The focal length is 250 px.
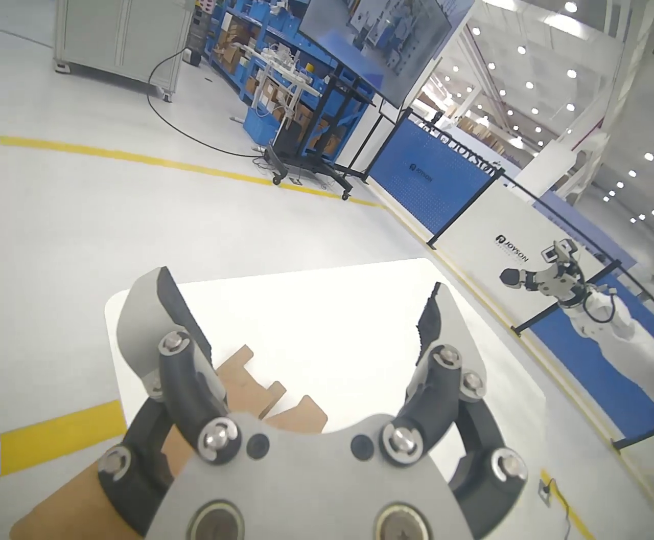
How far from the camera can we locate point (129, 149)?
1510 millimetres

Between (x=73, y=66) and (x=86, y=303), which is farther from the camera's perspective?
(x=73, y=66)

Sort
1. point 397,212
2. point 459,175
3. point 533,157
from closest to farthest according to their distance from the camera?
point 459,175
point 397,212
point 533,157

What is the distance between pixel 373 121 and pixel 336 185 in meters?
0.93

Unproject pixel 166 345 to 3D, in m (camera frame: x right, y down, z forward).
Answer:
(-0.050, 0.024, 0.082)

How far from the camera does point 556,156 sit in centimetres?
371.3

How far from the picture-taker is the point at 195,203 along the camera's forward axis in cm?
146.8

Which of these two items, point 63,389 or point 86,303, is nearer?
point 63,389

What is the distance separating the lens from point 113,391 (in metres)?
0.69

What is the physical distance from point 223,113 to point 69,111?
1834mm

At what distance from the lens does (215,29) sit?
4.24 m

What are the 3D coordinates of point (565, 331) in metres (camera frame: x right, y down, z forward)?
(2.682, 0.602, 2.415)

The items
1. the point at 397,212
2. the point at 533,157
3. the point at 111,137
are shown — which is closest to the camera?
the point at 111,137

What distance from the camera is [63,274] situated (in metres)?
0.82

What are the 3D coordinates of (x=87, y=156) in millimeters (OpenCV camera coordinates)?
(-1247, -657, 1268)

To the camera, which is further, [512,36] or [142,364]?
[512,36]

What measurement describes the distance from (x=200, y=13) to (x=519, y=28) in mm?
5459

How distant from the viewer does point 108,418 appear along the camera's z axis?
63.6cm

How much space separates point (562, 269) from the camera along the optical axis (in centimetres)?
49.6

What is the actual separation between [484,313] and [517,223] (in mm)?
1070

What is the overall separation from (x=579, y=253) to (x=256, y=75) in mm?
4522

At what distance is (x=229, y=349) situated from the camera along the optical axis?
292mm

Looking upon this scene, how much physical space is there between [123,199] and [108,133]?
72.8cm
